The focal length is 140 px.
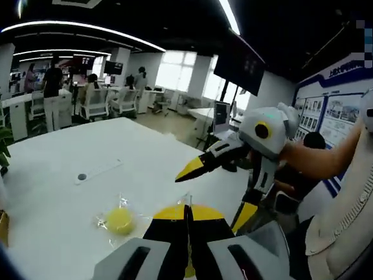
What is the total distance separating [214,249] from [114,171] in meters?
0.60

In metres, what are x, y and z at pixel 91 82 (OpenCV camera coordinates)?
(-1.797, -1.096, 1.968)

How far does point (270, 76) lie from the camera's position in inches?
140.43

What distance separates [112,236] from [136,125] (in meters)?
0.97

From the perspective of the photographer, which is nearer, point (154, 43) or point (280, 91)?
point (280, 91)

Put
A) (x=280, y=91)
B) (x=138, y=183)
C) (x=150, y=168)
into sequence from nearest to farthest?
(x=138, y=183)
(x=150, y=168)
(x=280, y=91)

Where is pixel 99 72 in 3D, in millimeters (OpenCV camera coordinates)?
(-4287, -3350, 5198)

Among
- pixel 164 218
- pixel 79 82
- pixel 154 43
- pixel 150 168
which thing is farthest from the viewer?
pixel 154 43

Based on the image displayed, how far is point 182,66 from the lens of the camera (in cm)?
505.0

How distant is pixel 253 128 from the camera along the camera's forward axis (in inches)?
7.10

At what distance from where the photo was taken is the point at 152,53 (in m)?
5.35

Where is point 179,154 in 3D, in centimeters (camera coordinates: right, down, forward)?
(-4.2, 8.6, 84.8)

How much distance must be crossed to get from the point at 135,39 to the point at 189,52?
7.477ft

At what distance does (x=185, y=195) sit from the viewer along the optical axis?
0.53 meters

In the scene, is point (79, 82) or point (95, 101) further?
point (79, 82)

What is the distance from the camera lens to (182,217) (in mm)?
79

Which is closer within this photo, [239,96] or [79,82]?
[79,82]

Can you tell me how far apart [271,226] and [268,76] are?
4782mm

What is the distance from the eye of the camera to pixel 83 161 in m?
0.52

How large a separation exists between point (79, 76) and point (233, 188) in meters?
3.71

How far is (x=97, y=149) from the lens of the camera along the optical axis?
2.125 feet

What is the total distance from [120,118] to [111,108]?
2.08 m

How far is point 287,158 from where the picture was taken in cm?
23.0
